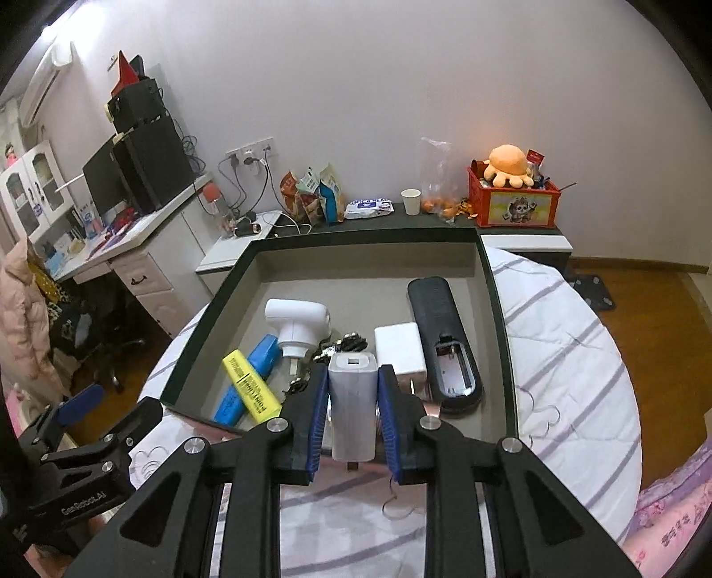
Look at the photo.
How far does the black remote at (441, 334) lie from the point of view of this shot?
(A) 0.235 m
(B) 0.356 m

A

Answer this for the image: the orange plush at (509, 162) closer to the camera than the spot at (349, 309)?
(A) Yes
(B) No

B

Check whether the yellow highlighter at (249, 387) lies at a greater depth than the paper cup at (410, 201).
(A) Yes
(B) No

B

Is the wipes pack at (368, 208) at a shallower depth than the white charger block at (353, 405)?
(A) Yes
(B) No

B

Guess how far the white adapter at (398, 349) is from the lens.
(A) 0.092 m
(B) 0.225 m
(C) 0.059 m
(D) 0.144 m

B

Looking at this photo, what's the depth of the spot at (410, 118)?
(A) 1.560 m
(B) 0.843 m
(C) 0.455 m

B

how far behind the spot at (357, 317), depth-wise, is the spot at (393, 125)?
(A) 0.586 m
(B) 1.275 m
(C) 2.771 m
(D) 0.270 m

A

Camera distance of the spot at (576, 221)?
(A) 0.665 m
(B) 0.969 m
(C) 0.314 m
(D) 0.457 m

B

